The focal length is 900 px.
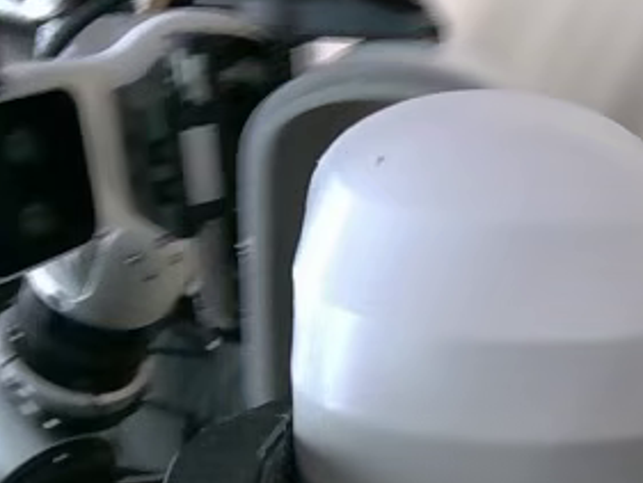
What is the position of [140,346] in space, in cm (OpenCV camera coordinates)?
(-6.7, 4.0, 33.6)

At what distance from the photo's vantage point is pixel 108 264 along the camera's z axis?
0.299 m

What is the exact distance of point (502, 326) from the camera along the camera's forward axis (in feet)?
0.245

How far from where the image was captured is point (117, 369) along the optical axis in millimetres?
338

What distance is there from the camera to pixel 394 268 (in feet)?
0.259

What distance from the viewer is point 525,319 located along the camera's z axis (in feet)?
0.245

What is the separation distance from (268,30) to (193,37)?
0.81 inches

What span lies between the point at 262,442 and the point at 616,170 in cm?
4.2

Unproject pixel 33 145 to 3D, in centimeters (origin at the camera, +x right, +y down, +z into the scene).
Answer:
(-6.7, -2.2, 22.0)

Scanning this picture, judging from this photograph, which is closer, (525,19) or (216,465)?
(216,465)

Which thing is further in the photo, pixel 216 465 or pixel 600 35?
pixel 600 35

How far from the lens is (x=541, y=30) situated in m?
0.314

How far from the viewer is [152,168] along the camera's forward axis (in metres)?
0.236

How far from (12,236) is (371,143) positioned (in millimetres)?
150

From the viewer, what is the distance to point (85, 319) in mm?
320

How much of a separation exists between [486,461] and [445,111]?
0.037 metres

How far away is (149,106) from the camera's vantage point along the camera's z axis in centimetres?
23.5

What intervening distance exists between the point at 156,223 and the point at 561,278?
17.5 centimetres

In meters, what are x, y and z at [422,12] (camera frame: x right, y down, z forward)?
(0.019, -0.043, 0.174)

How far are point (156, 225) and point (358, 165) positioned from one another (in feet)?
0.520
